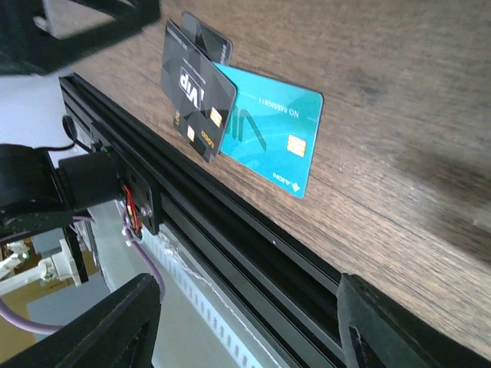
If we want the blue card at (275, 116) and the black Vip card at (198, 90) less likely to touch, which way should the black Vip card at (198, 90) be nudged sideways in the picture, left or right? left
Would sliding the blue card at (275, 116) rightward in the image start closing the horizontal gap to the black Vip card at (198, 90)? no
